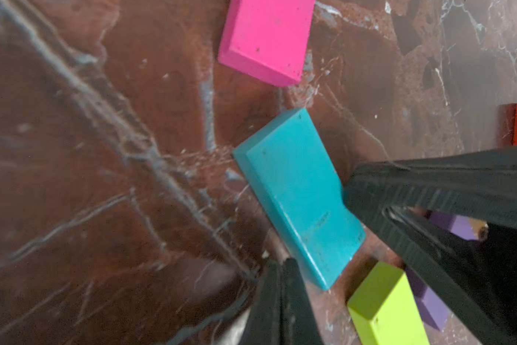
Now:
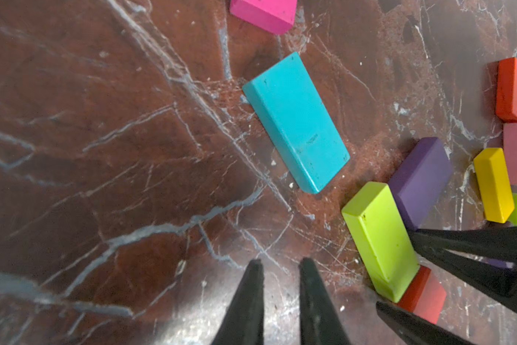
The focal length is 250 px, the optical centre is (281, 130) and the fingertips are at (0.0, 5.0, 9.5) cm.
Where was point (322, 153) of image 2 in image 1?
[333, 238]
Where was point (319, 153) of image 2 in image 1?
[329, 238]
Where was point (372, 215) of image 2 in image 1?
[385, 318]
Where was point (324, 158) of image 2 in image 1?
[336, 243]
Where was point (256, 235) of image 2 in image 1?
out of view
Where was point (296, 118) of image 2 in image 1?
[303, 196]
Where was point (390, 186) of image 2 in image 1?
[409, 277]
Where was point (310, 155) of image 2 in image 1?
[318, 242]
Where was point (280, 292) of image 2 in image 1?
out of view
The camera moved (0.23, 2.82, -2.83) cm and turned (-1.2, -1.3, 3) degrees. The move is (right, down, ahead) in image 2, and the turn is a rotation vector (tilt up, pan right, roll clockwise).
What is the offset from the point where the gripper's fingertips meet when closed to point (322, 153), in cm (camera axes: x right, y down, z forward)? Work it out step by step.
In image 1: (333, 238)
Lens distortion: small
Without the rotation = (333, 238) rotated by (1.2, 1.3, -3) degrees = (344, 229)
Disparity in y = 229 - 153 = 76 px
Pixels from centre = 229 - 130 = 99 px
Depth = (focal length · move down - pixels from centre · move ahead) / disparity = (250 · 2.82 - 99 · (-2.83)) / 76 = (705 - (-280.17)) / 76 = 985.17 / 76 = 13.0 cm
Right of the camera = (x - centre x) · depth / focal length = (322 - 281) · 13.0 / 250 = 2.1 cm
Down from the camera = (y - centre y) · depth / focal length = (153 - 130) · 13.0 / 250 = 1.2 cm
From the fingertips = (right, down, depth) - fingertips = (2.1, 1.2, 13.0) - (0.0, 5.0, 9.5) = (2.1, -3.8, 3.5) cm
Would closing now pinch that exact spot? no
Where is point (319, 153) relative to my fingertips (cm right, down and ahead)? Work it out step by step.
In image 1: (329, 238)
Lens distortion: small
Without the rotation = (329, 238) rotated by (1.2, 1.3, -3) degrees = (340, 230)
Disparity in y = 230 - 153 = 77 px
Pixels from centre = 230 - 130 = 100 px
Depth = (focal length · move down - pixels from centre · move ahead) / disparity = (250 · 2.82 - 100 · (-2.83)) / 77 = (705 - (-283)) / 77 = 988 / 77 = 12.8 cm
Right of the camera = (x - centre x) · depth / focal length = (319 - 281) · 12.8 / 250 = 1.9 cm
Down from the camera = (y - centre y) · depth / focal length = (153 - 130) · 12.8 / 250 = 1.2 cm
From the fingertips = (right, down, depth) - fingertips = (1.9, 1.2, 12.8) - (0.0, 5.0, 9.5) = (1.9, -3.8, 3.3) cm
Would closing now pinch that exact spot? no
